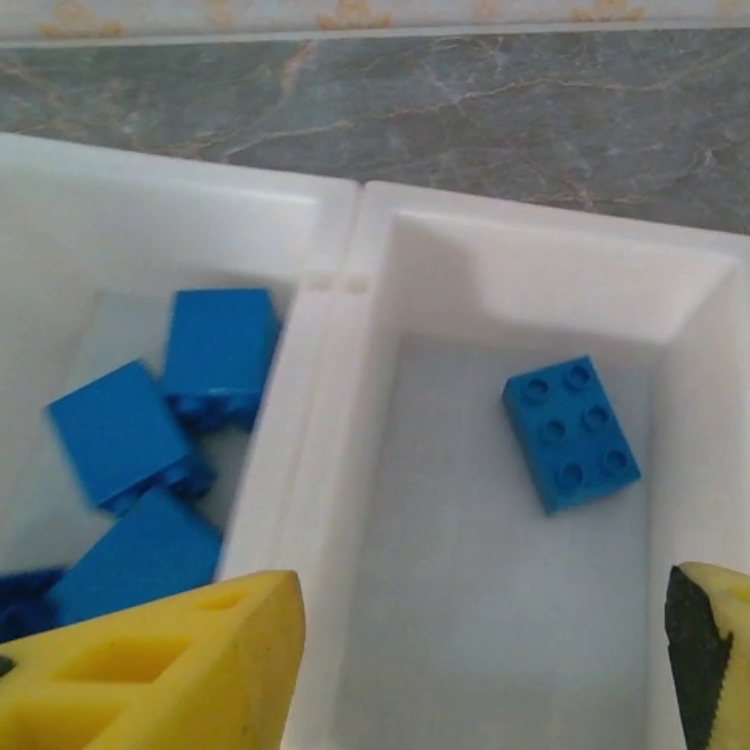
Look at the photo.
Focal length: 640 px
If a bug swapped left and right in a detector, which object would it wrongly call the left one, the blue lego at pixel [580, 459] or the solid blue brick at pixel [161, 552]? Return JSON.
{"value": "the blue lego"}

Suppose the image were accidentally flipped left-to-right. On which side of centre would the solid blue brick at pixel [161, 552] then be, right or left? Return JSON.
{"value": "right"}

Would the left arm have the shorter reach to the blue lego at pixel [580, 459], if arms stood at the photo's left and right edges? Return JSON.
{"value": "no"}

